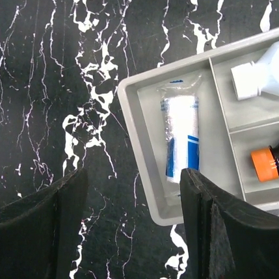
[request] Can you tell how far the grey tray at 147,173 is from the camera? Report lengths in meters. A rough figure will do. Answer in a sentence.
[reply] The grey tray at 147,173 lies at roughly 0.24 metres from the camera.
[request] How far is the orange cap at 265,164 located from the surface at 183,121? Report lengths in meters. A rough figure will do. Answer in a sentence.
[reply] The distance of the orange cap at 265,164 from the surface at 183,121 is about 0.08 metres.
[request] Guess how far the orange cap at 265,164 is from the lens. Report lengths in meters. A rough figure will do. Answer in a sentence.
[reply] The range from the camera to the orange cap at 265,164 is 0.21 metres.
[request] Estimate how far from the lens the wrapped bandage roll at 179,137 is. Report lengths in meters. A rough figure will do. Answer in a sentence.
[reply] From where the picture was taken, the wrapped bandage roll at 179,137 is about 0.23 metres away.
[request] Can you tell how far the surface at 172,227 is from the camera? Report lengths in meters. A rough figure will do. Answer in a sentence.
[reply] The z-distance from the camera to the surface at 172,227 is 0.28 metres.
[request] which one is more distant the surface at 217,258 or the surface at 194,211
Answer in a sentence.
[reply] Seen from the camera, of the surface at 217,258 and the surface at 194,211 the further one is the surface at 194,211.
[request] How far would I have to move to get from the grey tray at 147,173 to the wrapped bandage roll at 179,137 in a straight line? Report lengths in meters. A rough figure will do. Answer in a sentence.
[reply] From the grey tray at 147,173 to the wrapped bandage roll at 179,137 it is 0.05 metres.
